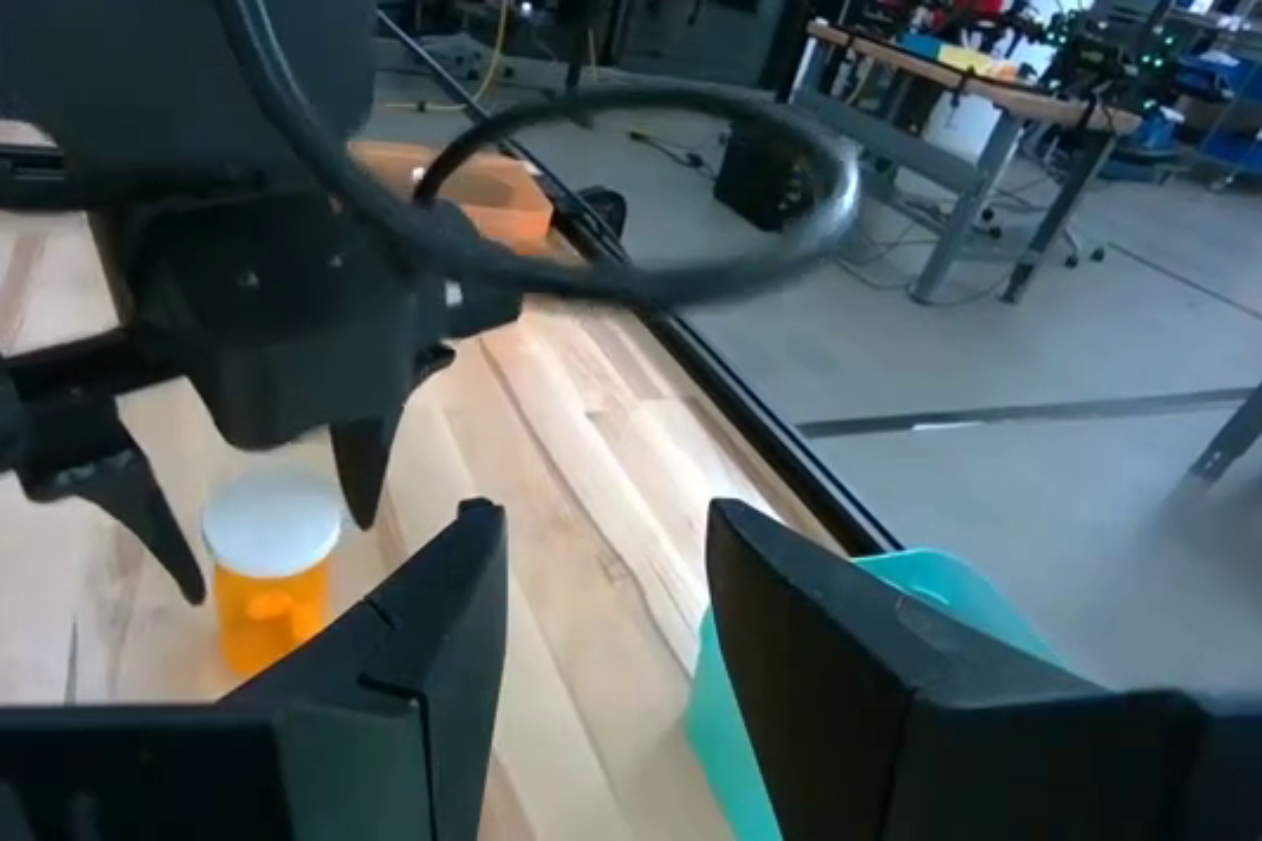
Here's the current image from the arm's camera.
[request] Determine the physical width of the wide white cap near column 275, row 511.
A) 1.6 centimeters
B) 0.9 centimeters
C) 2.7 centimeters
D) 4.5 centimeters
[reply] D
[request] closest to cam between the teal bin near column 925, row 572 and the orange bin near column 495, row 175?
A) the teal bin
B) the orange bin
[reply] A
